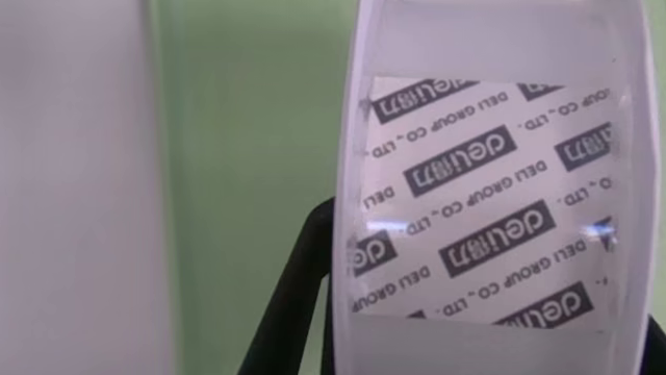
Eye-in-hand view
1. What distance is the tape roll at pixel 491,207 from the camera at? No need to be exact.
about 0.12 m
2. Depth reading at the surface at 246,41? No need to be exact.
about 0.23 m
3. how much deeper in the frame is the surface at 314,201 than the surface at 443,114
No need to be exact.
about 0.09 m
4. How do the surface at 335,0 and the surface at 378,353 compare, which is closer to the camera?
the surface at 378,353
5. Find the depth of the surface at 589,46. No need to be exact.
about 0.13 m
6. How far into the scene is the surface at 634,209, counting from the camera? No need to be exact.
about 0.12 m
